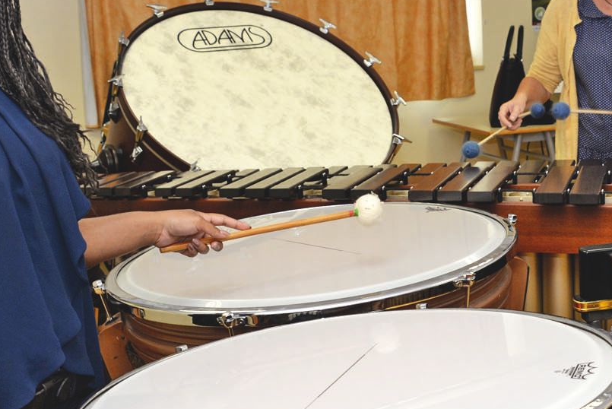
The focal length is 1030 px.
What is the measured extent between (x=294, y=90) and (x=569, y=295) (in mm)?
1682

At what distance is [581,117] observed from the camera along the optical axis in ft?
12.1

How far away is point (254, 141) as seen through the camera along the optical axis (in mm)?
3755

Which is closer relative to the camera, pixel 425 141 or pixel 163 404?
pixel 163 404

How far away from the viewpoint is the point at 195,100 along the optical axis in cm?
381

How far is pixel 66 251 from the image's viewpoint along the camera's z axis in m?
1.67

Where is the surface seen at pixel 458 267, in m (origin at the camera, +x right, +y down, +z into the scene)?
(0.29, 0.12, 1.96)

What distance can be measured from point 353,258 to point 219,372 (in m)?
0.62

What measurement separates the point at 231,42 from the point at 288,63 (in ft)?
0.72

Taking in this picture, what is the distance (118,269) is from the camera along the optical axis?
2248 millimetres

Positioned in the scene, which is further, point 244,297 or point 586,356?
point 244,297

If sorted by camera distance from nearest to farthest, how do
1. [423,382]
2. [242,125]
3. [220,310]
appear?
[423,382], [220,310], [242,125]

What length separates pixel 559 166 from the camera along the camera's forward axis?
8.96 ft

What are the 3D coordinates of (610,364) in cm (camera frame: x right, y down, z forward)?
(43, 23, 143)

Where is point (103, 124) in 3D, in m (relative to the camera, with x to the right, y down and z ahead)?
(-0.70, -0.28, 3.82)

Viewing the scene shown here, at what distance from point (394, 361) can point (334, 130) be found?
2332mm

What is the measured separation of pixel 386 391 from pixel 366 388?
0.11ft

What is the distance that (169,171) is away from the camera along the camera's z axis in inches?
126

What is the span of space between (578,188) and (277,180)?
835 millimetres

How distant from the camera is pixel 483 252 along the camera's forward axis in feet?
6.78

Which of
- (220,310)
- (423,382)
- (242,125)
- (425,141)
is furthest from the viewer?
(425,141)

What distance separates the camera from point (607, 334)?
5.09ft

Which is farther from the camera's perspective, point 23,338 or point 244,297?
point 244,297
